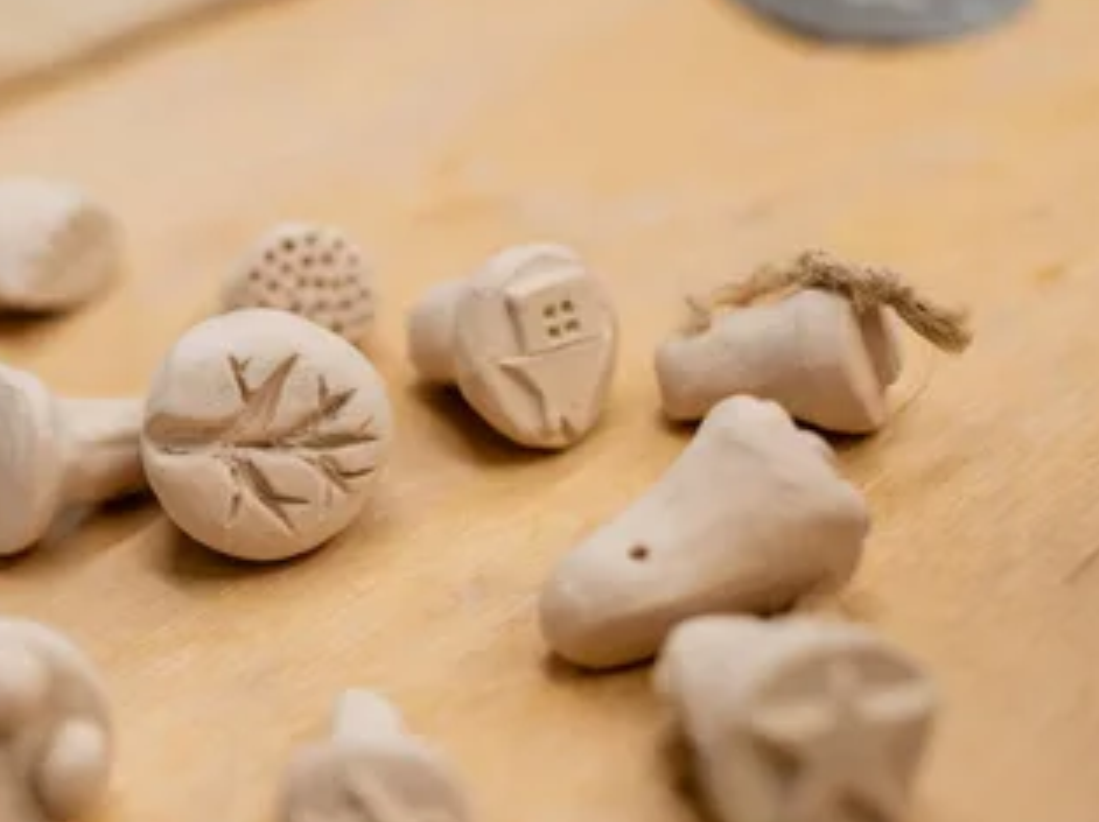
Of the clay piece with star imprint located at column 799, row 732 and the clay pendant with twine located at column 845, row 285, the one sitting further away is the clay pendant with twine.
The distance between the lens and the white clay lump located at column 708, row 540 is 525 mm.
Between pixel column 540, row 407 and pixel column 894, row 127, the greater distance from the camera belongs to pixel column 894, row 127.
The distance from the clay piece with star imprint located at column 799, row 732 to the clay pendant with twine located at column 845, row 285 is 108 mm.
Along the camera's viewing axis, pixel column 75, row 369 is 630 mm out.
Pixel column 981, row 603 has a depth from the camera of 539 mm.
